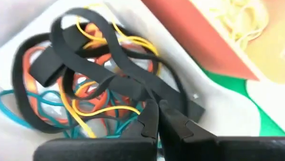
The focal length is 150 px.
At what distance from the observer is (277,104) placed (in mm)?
202

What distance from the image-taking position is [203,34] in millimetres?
116

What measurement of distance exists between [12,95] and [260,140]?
170mm

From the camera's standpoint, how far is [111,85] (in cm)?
13.5

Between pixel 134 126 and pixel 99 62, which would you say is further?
pixel 99 62

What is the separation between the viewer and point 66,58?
0.407ft

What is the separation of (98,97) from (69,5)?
8.9cm

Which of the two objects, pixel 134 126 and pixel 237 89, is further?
pixel 237 89

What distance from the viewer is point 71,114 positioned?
5.18 inches

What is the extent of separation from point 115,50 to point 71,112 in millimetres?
65

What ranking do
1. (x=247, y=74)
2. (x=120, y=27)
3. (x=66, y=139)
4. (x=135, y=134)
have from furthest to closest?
1. (x=120, y=27)
2. (x=247, y=74)
3. (x=135, y=134)
4. (x=66, y=139)

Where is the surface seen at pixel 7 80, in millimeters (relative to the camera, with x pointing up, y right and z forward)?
(0, -113, 128)

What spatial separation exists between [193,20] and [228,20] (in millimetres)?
112

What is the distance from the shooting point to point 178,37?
0.510 feet

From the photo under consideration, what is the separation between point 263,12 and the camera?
0.626ft

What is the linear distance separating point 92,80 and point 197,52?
10.2 cm

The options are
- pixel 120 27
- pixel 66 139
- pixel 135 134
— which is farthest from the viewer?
pixel 120 27

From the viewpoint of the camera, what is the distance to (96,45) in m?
0.138

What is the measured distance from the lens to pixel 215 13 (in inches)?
7.39

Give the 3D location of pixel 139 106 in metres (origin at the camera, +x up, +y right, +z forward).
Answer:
(-0.025, -0.002, 0.149)

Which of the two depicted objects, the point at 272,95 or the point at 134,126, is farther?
the point at 272,95

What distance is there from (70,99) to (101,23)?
72 mm

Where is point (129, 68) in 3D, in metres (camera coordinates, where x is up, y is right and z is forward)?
(0.010, -0.012, 0.134)
